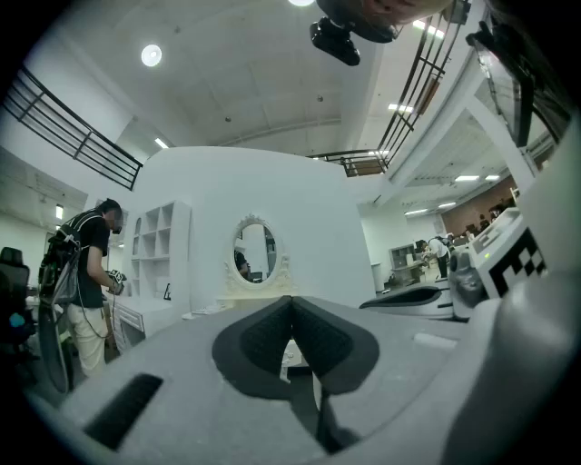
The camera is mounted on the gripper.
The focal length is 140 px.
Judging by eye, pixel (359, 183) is 3.34 meters from the camera.
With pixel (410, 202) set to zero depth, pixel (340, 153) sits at -0.68 meters.
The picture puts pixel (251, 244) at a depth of 1.31 meters.
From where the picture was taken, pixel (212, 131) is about 4.09 meters away.
